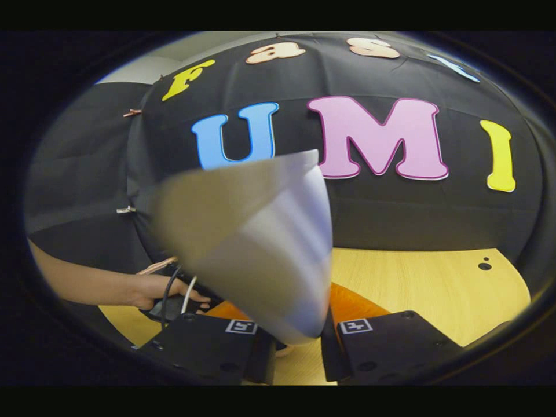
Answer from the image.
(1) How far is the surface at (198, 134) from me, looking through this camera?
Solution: 54.1 cm.
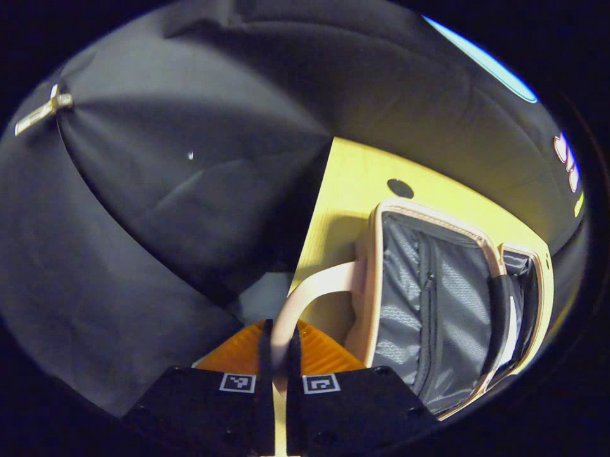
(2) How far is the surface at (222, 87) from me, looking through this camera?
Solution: 21.5 cm.
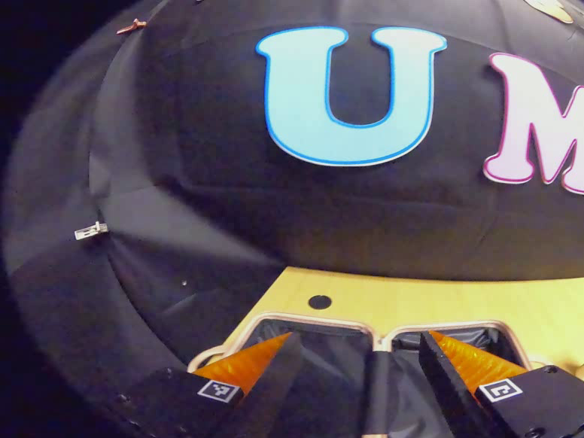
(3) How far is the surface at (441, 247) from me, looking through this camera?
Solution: 42.8 cm.
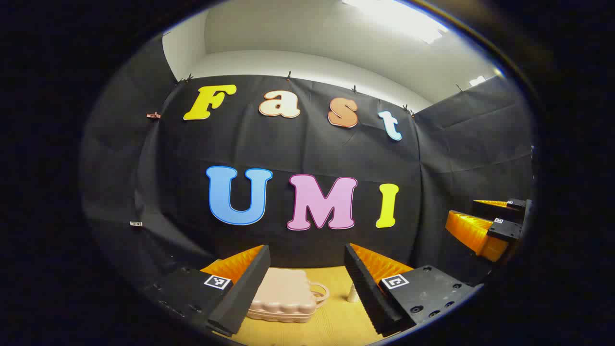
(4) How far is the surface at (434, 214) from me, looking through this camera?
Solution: 77.2 cm.
